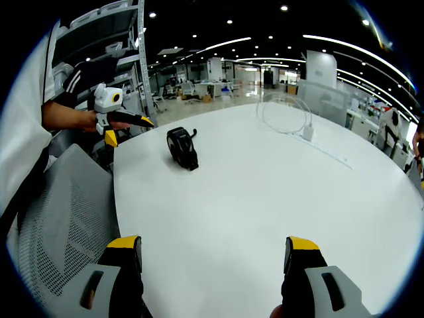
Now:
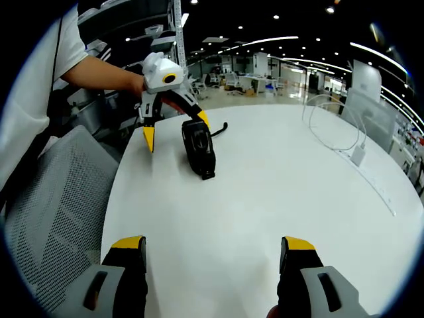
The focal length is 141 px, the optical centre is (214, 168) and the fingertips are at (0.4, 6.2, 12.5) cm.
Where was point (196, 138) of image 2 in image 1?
[181, 140]
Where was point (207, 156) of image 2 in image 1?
[190, 153]
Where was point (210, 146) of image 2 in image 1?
[191, 146]
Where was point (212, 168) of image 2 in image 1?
[195, 161]
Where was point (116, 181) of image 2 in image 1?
[116, 190]
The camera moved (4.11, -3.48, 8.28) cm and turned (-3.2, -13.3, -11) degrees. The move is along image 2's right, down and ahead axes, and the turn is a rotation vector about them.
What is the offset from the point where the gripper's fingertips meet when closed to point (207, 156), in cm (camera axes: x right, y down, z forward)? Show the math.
Same point in image 1: (190, 153)
Lens distortion: small
Without the rotation = (190, 153) rotated by (3.2, 13.3, 11) degrees = (227, 144)
Shift in x = 227 - 207 = 20 px
Pixels from centre = 227 - 214 = 13 px
Depth = (focal length * move right - pixels from centre * move ahead) / shift = (141 * 4.11 - 13 * 8.28) / 20 = (579.51 - 107.64) / 20 = 471.87 / 20 = 23.6 cm
Right of the camera = (x - centre x) * depth / focal length = (207 - 214) * 23.6 / 141 = -1.2 cm
Down from the camera = (y - centre y) * depth / focal length = (156 - 168) * 23.6 / 141 = -2.0 cm
From the fingertips = (right, down, depth) - fingertips = (-1.2, -2.0, 23.6) - (0.4, 6.2, 12.5) = (-1.6, -8.2, 11.1) cm
Between the fingers? no
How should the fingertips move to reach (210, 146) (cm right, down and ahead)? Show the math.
Same point in image 1: (191, 146)
Lens distortion: small
Without the rotation = (191, 146) rotated by (3.2, 13.3, 11) degrees = (229, 137)
Shift in x = 229 - 210 = 19 px
Pixels from centre = 229 - 214 = 15 px
Depth = (focal length * move right - pixels from centre * move ahead) / shift = (141 * 4.11 - 15 * 8.28) / 19 = (579.51 - 124.2) / 19 = 455.31 / 19 = 24.0 cm
Right of the camera = (x - centre x) * depth / focal length = (210 - 214) * 24.0 / 141 = -0.7 cm
Down from the camera = (y - centre y) * depth / focal length = (146 - 168) * 24.0 / 141 = -3.7 cm
From the fingertips = (right, down, depth) - fingertips = (-0.7, -3.7, 24.0) - (0.4, 6.2, 12.5) = (-1.1, -9.9, 11.5) cm
Between the fingers? no
